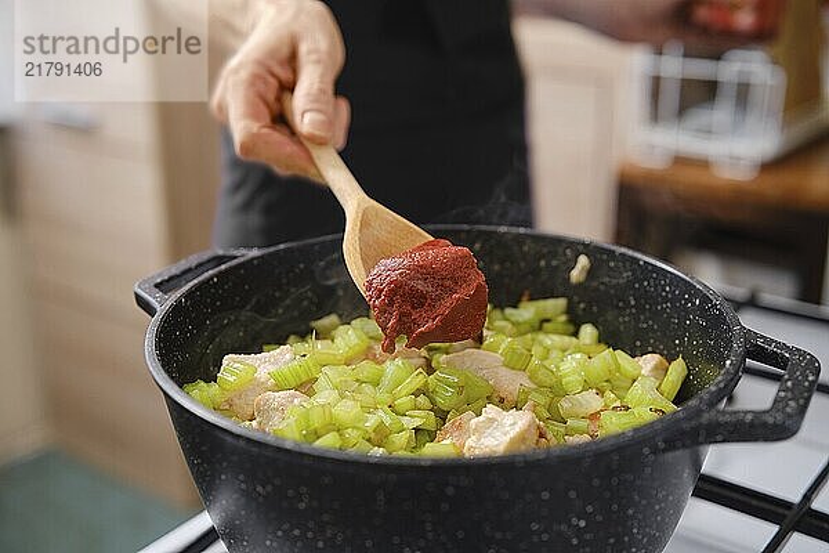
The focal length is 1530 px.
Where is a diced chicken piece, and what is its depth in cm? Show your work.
Location: (491, 373)
Endpoints: (449, 354), (534, 386)
Size in the image = sqrt((534 - 449)**2 + (386 - 354)**2) = 91 px
Real size ~ 4.1 cm
Distance = focal length * real size / size in the image = 1530 * 4.1 / 91 = 68.9 cm
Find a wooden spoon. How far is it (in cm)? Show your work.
Location: (359, 213)
Endpoints: (283, 96), (388, 256)
Size in the image = sqrt((388 - 283)**2 + (256 - 96)**2) = 191 px
Real size ~ 9.5 cm
Distance = focal length * real size / size in the image = 1530 * 9.5 / 191 = 76.1 cm
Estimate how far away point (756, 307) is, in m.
0.967
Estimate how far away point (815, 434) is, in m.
0.847
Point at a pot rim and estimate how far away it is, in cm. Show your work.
Location: (568, 452)
Endpoints: (149, 369), (738, 378)
Size in the image = sqrt((738 - 149)**2 + (378 - 369)**2) = 589 px
Real size ~ 22.3 cm
Distance = focal length * real size / size in the image = 1530 * 22.3 / 589 = 57.9 cm
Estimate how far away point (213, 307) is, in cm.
72.5
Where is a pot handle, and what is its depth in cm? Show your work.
Location: (781, 404)
Endpoints: (681, 445), (811, 354)
Size in the image = sqrt((811 - 681)**2 + (445 - 354)**2) = 159 px
Real size ~ 6.1 cm
Distance = focal length * real size / size in the image = 1530 * 6.1 / 159 = 58.7 cm
